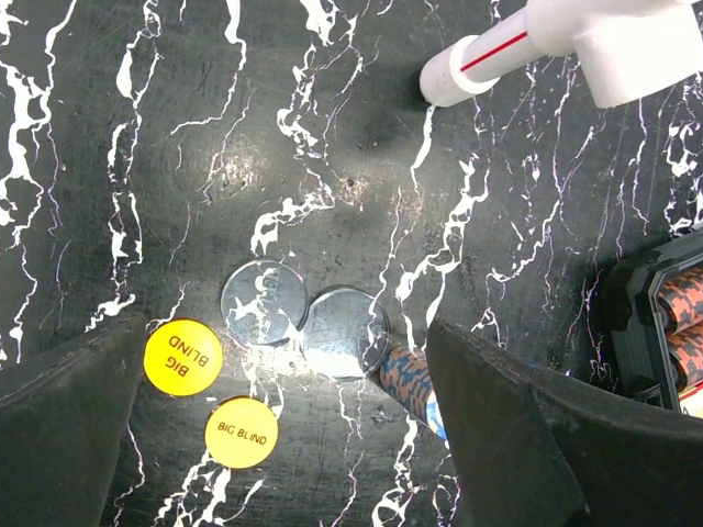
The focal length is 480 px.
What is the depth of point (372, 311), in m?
0.327
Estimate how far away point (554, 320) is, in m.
0.364
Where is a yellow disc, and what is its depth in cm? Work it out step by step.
Pixel: (185, 346)
Edge pixels: (183, 320), (183, 395)
Span in the image = 395 - 320 = 75 px
Physical span ≈ 4.9 cm
Depth = focal length × physical span / span in the image = 480 × 4.9 / 75 = 31.4 cm
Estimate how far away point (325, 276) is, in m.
0.320
